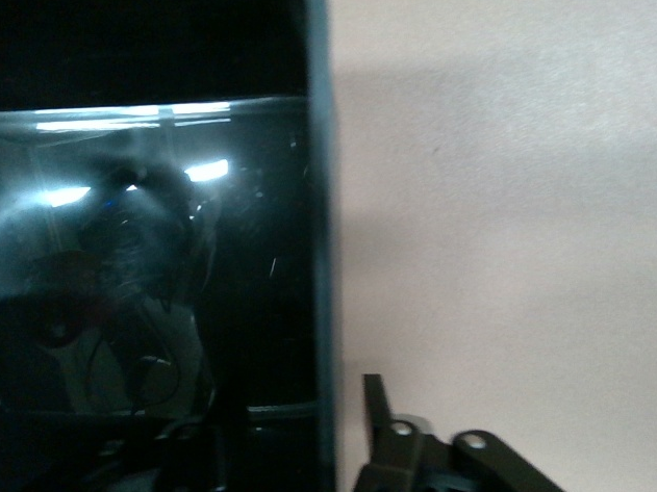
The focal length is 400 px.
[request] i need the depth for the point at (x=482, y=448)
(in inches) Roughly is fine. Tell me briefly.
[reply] The point at (x=482, y=448) has a depth from the camera of 4 in.
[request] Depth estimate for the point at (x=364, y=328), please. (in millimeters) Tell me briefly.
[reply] In camera coordinates, the point at (x=364, y=328) has a depth of 193 mm.
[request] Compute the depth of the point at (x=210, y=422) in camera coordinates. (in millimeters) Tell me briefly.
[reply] Along the camera's viewing axis, the point at (x=210, y=422) is 122 mm out.
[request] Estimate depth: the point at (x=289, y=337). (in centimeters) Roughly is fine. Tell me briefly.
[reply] The point at (x=289, y=337) sits 18 cm from the camera.
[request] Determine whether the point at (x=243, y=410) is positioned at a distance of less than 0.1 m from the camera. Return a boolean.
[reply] false
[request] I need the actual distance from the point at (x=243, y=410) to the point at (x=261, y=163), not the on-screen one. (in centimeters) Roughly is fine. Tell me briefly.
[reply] distance from the point at (x=243, y=410) to the point at (x=261, y=163) is roughly 10 cm
